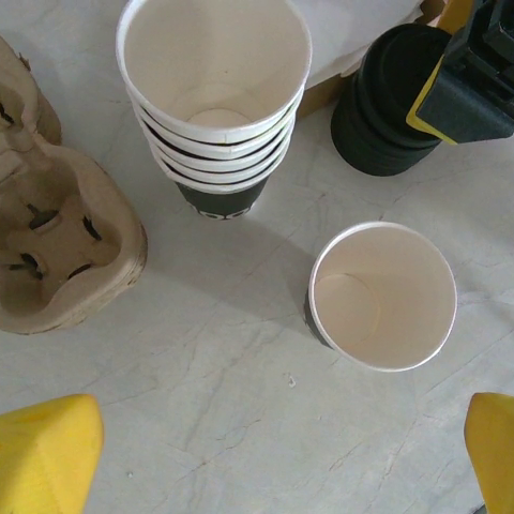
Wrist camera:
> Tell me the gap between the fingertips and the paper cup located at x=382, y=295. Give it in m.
About 0.260 m straight-line.
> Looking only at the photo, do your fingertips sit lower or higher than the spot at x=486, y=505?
The fingertips are higher in the photo.
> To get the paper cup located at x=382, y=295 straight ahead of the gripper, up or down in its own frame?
In the gripper's own frame, the vertical direction toward the paper cup located at x=382, y=295 is down.
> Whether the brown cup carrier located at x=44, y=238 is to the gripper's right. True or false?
false
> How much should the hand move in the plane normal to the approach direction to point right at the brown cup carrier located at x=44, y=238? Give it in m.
You'd move 0.167 m to the left and 0.045 m down.
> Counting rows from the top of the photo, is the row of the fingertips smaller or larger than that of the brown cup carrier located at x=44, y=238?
The row number is larger for the fingertips.
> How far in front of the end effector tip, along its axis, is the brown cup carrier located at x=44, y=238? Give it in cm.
I'd say 20.5 cm.
